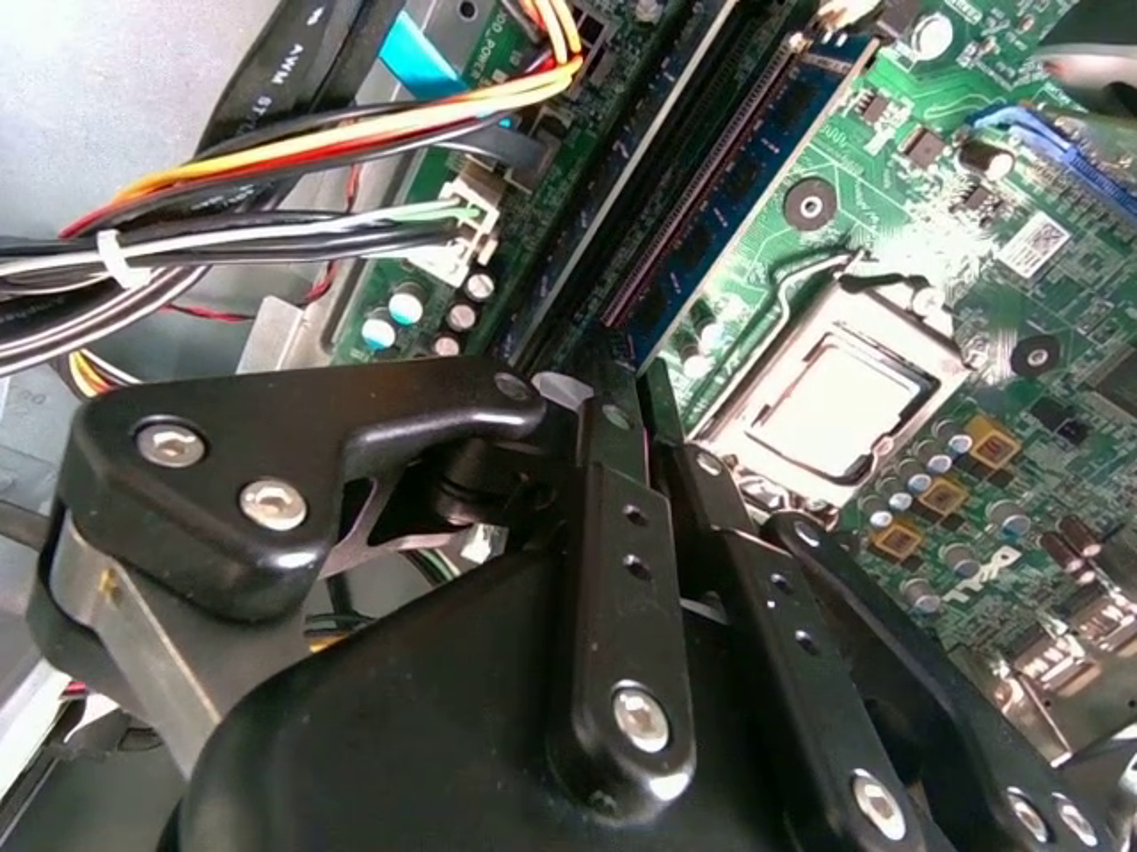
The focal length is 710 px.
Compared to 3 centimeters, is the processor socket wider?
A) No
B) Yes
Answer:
B
